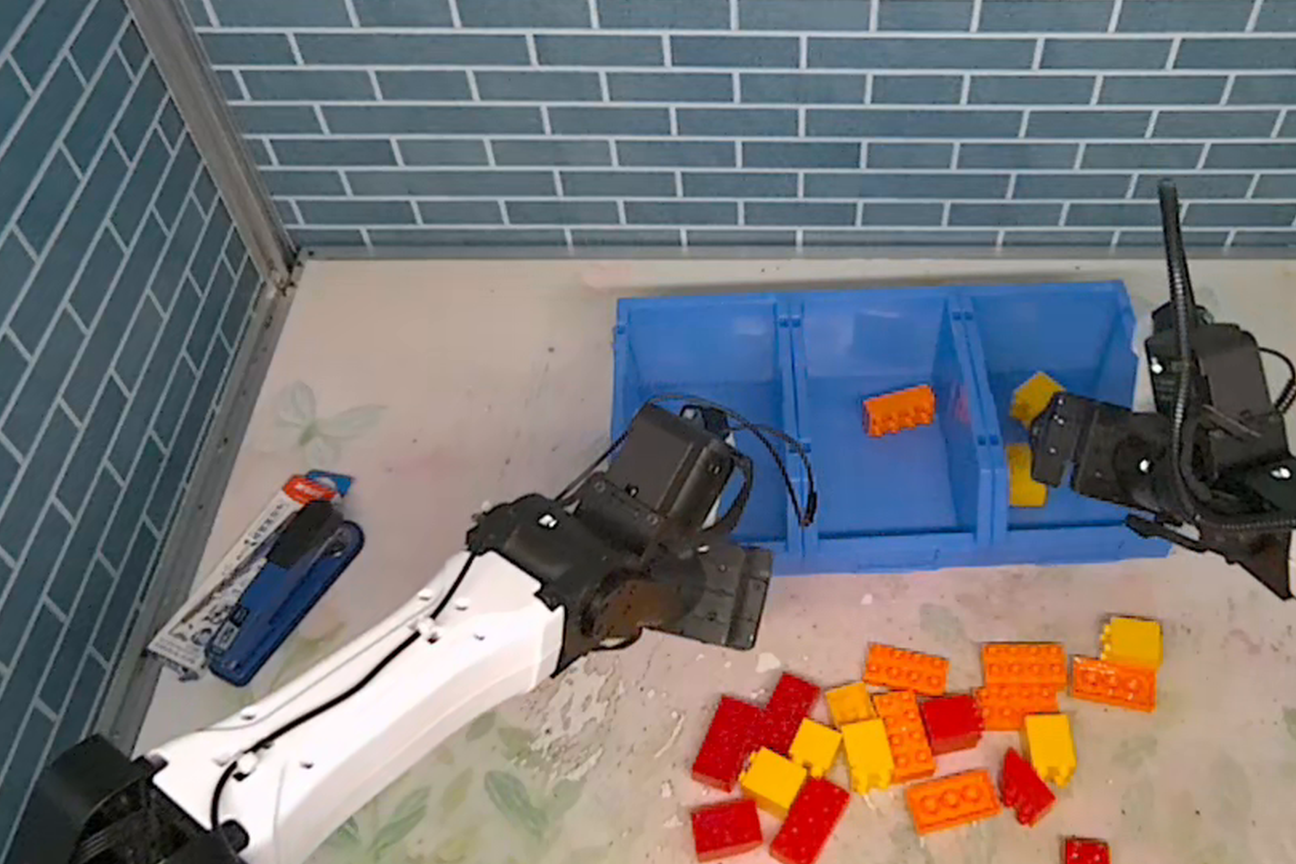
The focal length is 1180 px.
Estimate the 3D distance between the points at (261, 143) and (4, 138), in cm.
33.8
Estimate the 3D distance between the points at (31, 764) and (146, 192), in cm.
48.0
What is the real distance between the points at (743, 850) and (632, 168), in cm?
66.4
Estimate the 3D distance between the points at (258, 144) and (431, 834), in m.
0.701
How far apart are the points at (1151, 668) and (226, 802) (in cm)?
71.0
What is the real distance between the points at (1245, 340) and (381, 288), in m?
0.890
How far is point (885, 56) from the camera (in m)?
1.092
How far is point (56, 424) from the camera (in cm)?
90.8
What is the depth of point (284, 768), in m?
0.458
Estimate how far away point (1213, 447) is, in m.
0.688
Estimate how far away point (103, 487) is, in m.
0.965
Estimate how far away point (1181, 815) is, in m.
0.878
